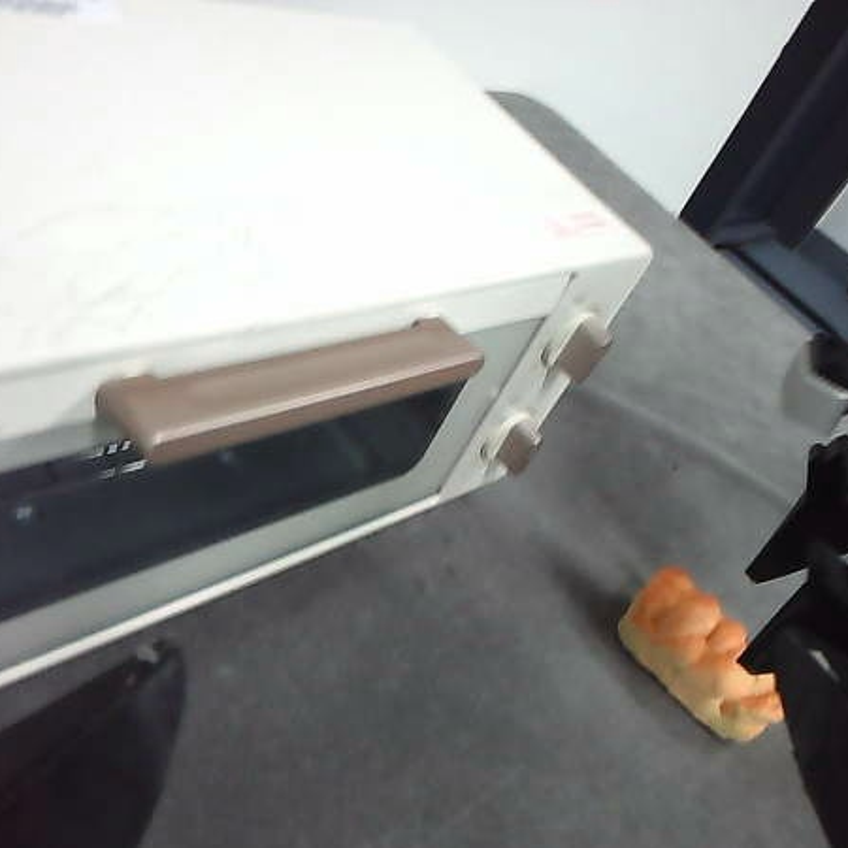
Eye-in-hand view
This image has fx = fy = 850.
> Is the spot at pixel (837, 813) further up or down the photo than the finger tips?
Down
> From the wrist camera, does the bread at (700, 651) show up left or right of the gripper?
Right
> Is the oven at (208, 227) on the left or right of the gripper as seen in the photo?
Left
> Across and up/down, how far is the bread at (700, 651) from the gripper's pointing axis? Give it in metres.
Right: 0.121m / down: 0.203m
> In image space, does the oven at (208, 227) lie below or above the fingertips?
Above
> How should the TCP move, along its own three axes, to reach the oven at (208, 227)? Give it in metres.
Left: 0.091m / up: 0.042m / forward: 0.185m
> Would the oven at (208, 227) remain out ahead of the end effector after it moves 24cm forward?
No
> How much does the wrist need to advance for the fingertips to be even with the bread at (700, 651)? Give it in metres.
0.308m
